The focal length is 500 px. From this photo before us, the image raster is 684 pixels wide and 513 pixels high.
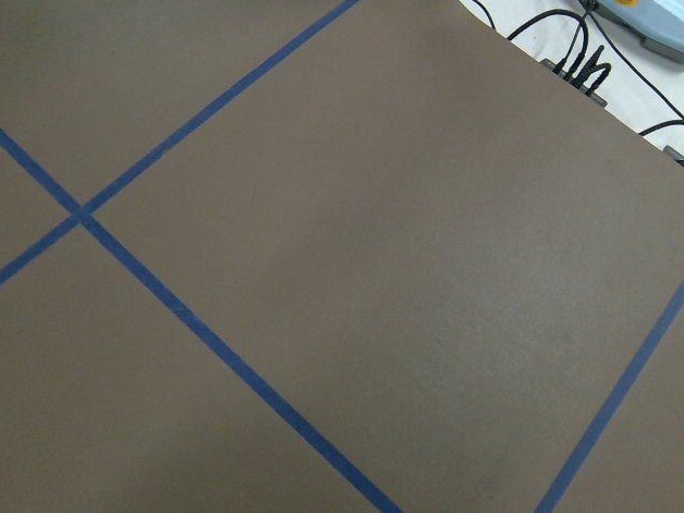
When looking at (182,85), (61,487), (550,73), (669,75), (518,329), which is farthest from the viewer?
(669,75)

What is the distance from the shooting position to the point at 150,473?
32.8 centimetres

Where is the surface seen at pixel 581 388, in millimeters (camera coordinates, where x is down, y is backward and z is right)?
(99, -377, 180)

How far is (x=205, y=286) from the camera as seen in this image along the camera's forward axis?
0.377 metres

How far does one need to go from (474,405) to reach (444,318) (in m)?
0.067

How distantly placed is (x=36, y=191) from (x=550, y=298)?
412mm

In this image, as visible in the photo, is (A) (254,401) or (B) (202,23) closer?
(A) (254,401)

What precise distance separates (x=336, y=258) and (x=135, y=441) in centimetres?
18.9

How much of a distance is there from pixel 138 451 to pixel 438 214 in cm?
28.3

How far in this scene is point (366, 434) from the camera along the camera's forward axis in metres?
0.350

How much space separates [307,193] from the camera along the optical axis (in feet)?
1.356

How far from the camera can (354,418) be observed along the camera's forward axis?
353 mm

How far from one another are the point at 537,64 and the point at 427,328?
0.291 m

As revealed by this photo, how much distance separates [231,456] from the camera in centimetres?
33.6

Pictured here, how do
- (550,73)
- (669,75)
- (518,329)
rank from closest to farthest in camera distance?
(518,329), (550,73), (669,75)

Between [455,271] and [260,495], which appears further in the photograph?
[455,271]

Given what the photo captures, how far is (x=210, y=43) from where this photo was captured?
18.05 inches

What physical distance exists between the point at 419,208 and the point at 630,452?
239mm

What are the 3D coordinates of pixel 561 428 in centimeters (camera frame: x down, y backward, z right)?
(12.5, -36.5, 16.0)

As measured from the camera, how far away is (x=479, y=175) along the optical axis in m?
0.436

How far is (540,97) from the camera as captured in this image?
18.65 inches

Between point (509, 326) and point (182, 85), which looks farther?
point (182, 85)

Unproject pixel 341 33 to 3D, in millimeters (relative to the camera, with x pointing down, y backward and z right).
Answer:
(-212, -478, 0)
